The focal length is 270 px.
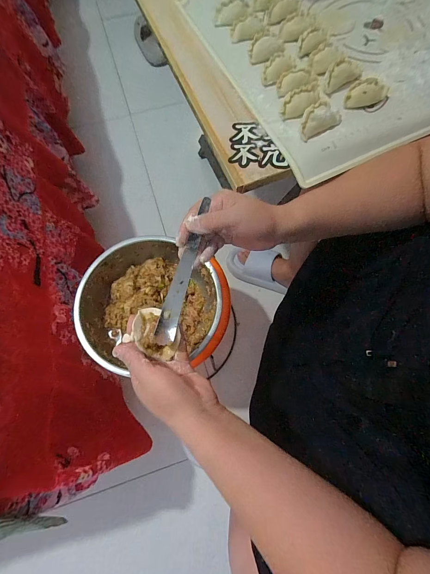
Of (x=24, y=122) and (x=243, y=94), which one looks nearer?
(x=243, y=94)

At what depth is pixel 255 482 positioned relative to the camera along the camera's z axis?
238 mm

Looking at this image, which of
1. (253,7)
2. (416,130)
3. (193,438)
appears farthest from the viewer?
(253,7)

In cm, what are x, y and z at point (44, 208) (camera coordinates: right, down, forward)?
(-36.2, -16.7, 58.1)

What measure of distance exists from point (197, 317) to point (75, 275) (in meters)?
0.31

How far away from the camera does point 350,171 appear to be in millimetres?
341

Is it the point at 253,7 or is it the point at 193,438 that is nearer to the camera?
the point at 193,438

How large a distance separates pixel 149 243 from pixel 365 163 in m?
0.34

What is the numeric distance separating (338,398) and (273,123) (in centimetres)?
40.8

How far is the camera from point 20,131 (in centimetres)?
60.1

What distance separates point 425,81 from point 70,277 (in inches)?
27.15

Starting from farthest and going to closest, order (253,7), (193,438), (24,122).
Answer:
(24,122), (253,7), (193,438)

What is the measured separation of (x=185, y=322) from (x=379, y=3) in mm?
596

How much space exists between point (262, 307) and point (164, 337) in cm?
55.1

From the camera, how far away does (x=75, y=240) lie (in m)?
0.65

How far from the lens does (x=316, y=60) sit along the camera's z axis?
36.7 centimetres

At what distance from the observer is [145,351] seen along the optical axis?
0.32 m

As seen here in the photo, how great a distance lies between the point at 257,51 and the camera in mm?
379

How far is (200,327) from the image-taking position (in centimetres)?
48.8

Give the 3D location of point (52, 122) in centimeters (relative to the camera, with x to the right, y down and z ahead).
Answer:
(-45.3, -45.8, 76.5)

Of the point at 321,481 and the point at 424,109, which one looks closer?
the point at 321,481

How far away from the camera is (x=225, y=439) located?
255 millimetres

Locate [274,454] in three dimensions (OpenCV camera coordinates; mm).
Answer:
(57, 159, 259)
